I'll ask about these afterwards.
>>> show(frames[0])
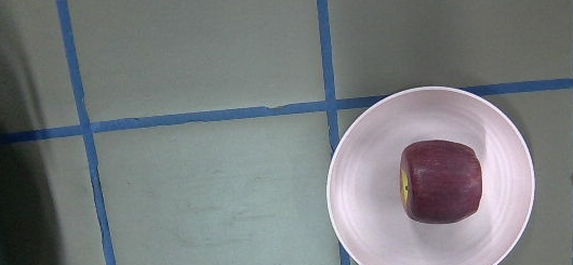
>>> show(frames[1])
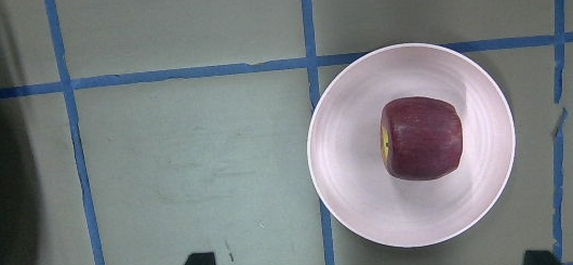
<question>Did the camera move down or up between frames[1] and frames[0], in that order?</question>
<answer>up</answer>
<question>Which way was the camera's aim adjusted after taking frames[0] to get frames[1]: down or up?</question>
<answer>down</answer>
